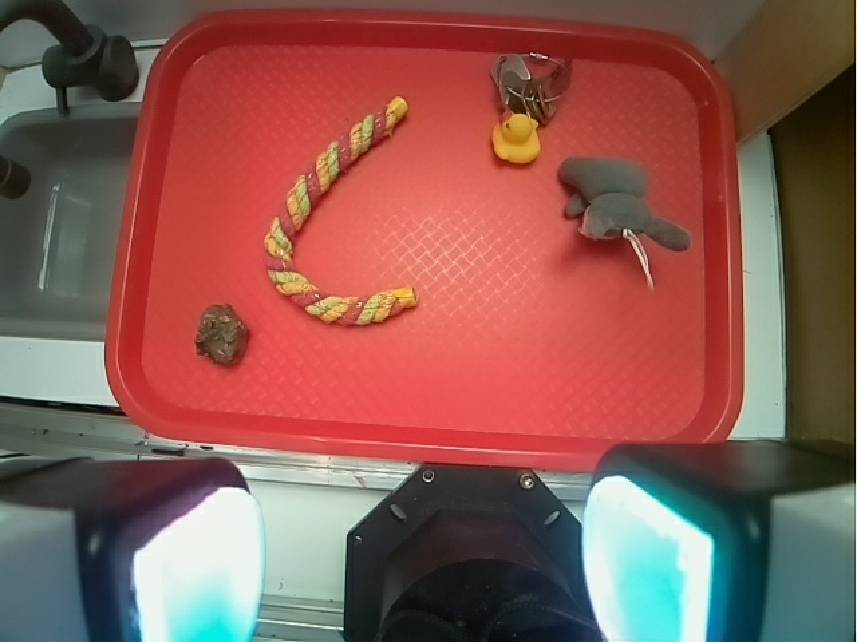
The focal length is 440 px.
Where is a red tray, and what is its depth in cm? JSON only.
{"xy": [443, 401], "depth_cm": 29.3}
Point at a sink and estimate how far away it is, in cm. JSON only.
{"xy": [54, 229], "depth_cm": 31.8}
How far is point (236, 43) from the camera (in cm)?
32.6
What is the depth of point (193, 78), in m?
0.325
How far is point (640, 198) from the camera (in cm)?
28.5
